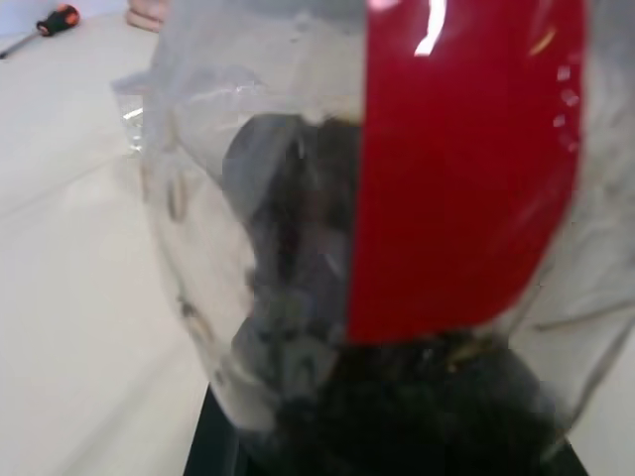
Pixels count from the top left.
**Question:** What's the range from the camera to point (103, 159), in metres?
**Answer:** 0.274 m

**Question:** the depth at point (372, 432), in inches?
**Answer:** 2.5 in

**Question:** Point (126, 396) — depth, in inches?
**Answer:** 5.7 in

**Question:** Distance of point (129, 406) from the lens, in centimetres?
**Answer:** 14.2 cm

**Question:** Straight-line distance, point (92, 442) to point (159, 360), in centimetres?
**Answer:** 3.5 cm

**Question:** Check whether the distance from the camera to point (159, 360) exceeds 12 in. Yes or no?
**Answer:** no

